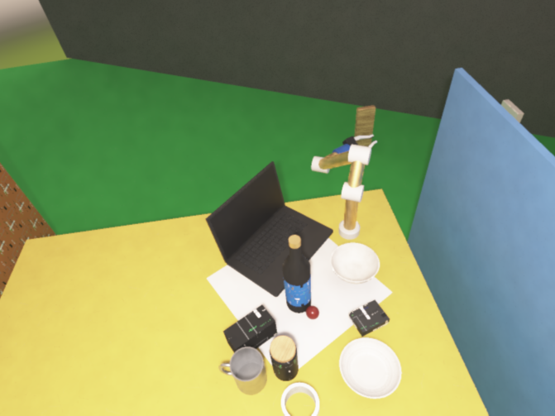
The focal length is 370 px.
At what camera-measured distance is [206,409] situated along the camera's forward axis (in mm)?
950

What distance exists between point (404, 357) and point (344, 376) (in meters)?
0.176

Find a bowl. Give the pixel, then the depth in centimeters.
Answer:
(370, 368), 99.2 centimeters

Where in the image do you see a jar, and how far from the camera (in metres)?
(284,358), 0.891 metres

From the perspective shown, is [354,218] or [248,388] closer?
[248,388]

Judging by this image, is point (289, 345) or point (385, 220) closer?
point (289, 345)

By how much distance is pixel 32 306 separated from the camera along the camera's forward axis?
3.929 ft

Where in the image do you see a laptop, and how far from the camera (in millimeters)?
(263, 231), 1332 millimeters

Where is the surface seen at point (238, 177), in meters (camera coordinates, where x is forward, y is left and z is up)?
(2.857, 0.299, 0.235)

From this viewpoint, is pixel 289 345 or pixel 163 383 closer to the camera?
pixel 289 345

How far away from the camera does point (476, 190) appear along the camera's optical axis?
1.127 m

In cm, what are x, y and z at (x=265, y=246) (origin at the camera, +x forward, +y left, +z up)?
(128.5, 4.0, -13.0)

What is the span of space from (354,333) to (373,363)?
0.304ft

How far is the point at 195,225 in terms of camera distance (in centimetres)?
139.4

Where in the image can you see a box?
[251, 330]

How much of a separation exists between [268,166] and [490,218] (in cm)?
67.9

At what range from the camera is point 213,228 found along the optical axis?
115.8 cm

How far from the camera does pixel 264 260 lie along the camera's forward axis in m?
1.245

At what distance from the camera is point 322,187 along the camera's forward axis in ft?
8.891

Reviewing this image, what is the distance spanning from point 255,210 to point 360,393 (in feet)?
2.092

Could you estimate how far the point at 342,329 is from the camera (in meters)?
1.074
